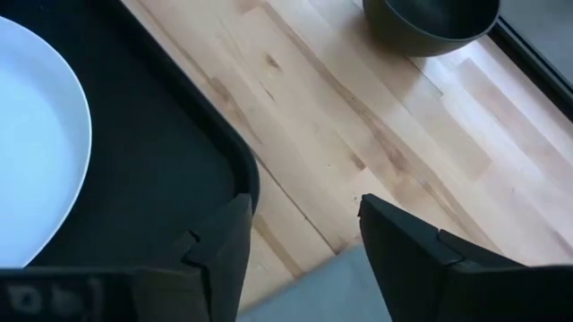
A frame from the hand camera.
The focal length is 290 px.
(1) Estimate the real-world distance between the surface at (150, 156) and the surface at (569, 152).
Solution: Close to 49.6 centimetres.
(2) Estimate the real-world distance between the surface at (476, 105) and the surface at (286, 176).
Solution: Close to 26.1 centimetres.
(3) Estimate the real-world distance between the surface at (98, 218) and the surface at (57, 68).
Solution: Close to 14.1 centimetres.
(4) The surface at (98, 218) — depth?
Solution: I'd estimate 25.0 centimetres.
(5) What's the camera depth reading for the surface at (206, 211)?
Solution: Approximately 26.8 centimetres.
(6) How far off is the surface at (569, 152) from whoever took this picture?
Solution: The camera is 36.5 centimetres from the surface at (569, 152).
